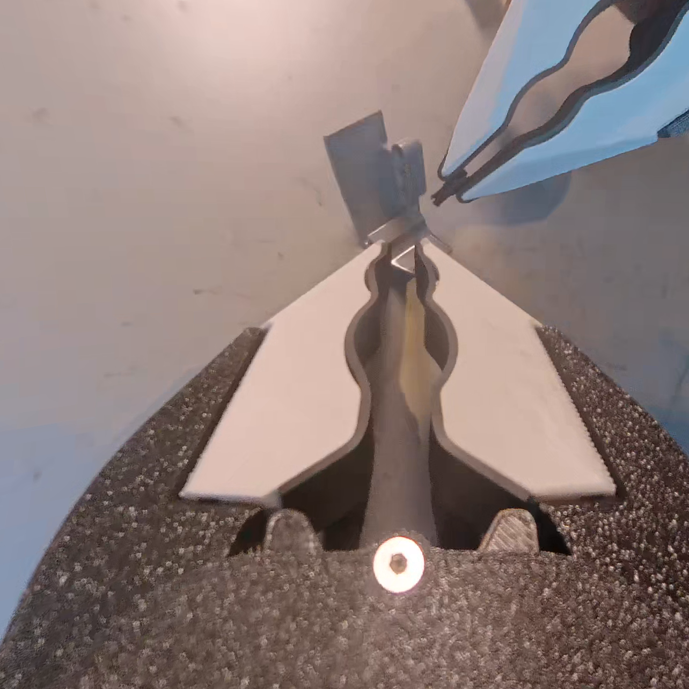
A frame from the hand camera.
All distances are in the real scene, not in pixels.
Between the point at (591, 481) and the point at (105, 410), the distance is 0.128m.
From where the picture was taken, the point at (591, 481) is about 0.064m away.
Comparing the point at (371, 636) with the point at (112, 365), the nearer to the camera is the point at (371, 636).
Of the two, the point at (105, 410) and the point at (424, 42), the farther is the point at (424, 42).
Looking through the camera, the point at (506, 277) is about 0.168m away.
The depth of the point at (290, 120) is 0.158m.
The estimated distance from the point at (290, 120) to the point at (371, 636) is 0.159m.
